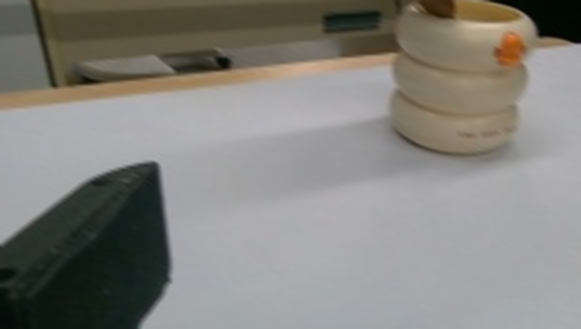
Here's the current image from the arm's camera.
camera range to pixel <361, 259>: 27 centimetres.
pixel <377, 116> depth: 43 centimetres.
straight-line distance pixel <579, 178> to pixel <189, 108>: 32 centimetres.
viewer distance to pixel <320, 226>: 29 centimetres.
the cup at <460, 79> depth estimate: 33 centimetres.
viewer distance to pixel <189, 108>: 44 centimetres.
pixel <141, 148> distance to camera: 38 centimetres.
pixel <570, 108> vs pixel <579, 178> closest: Pixel <579, 178>.
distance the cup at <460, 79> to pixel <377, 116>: 11 centimetres.
